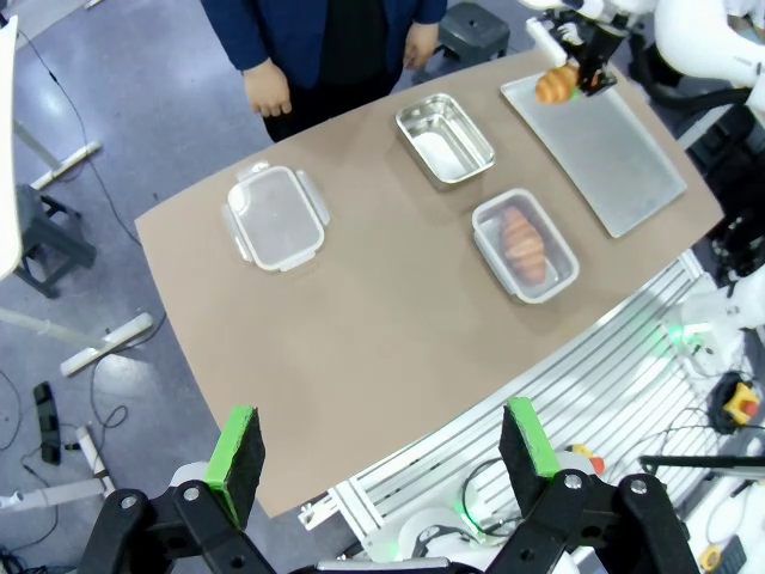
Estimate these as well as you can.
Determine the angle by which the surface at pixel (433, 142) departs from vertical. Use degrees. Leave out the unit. 89
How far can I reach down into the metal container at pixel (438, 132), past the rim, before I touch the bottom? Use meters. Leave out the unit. 0.05
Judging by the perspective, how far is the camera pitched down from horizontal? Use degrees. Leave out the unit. 73
